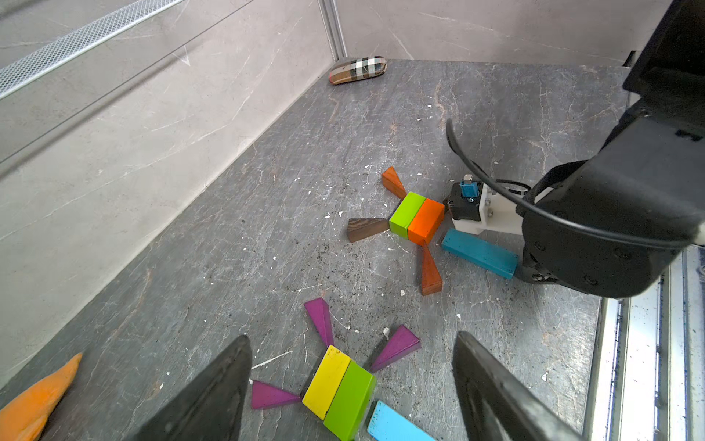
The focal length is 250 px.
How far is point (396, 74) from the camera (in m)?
0.663
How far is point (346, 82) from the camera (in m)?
0.701
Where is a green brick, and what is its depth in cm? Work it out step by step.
Pixel: (346, 412)
Endpoints: (335, 395), (365, 408)
Size in pixels = sqrt((365 - 335)^2 + (408 - 395)^2) = 33 px
Physical size: about 3.3 cm
Distance from the camera = focal length * physical size / size in pixels = 250 * 3.3 / 33 = 25.0 cm
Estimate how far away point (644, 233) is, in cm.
10.2
